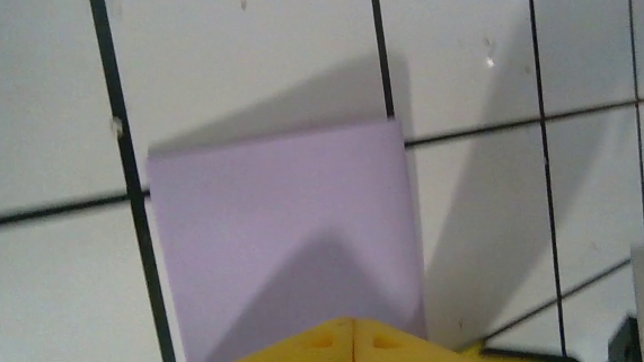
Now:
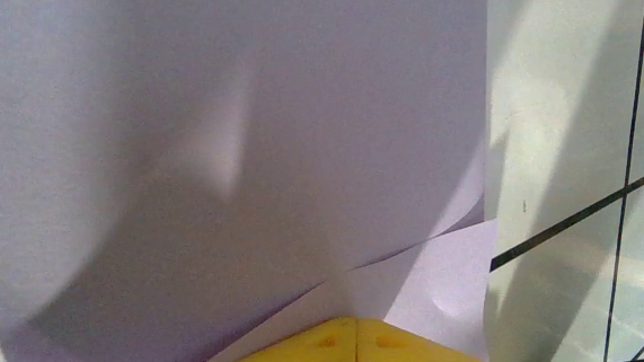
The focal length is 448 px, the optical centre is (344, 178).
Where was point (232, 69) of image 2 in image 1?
[274, 288]
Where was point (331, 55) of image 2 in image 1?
[320, 271]
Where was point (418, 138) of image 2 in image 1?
[375, 298]
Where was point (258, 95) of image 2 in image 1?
[286, 297]
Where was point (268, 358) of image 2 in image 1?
on the gripper
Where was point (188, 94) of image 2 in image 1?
[256, 303]
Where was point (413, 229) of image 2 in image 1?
hidden
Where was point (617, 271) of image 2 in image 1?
hidden
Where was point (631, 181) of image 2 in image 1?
[563, 291]
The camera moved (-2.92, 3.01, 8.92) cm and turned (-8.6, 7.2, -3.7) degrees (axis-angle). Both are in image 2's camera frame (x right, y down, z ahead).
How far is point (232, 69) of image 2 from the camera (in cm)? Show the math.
In image 1: (274, 288)
Lens distortion: small
Corrected for the turn = (274, 288) rotated by (8.6, -7.2, 3.7) degrees = (212, 214)
Disparity in y = 214 - 69 = 145 px
Pixels from centre = 214 - 178 = 36 px
Depth = (focal length * move down - pixels from centre * move ahead) / disparity = (448 * 3.01 - 36 * 8.92) / 145 = (1348.48 - 321.12) / 145 = 1027.36 / 145 = 7.1 cm
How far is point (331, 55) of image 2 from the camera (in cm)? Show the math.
In image 1: (320, 271)
Lens distortion: small
Corrected for the turn = (320, 271) rotated by (8.6, -7.2, 3.7) degrees = (260, 200)
Disparity in y = 200 - 55 = 145 px
Pixels from centre = 200 - 178 = 22 px
Depth = (focal length * move down - pixels from centre * move ahead) / disparity = (448 * 3.01 - 22 * 8.92) / 145 = (1348.48 - 196.24) / 145 = 1152.24 / 145 = 7.9 cm
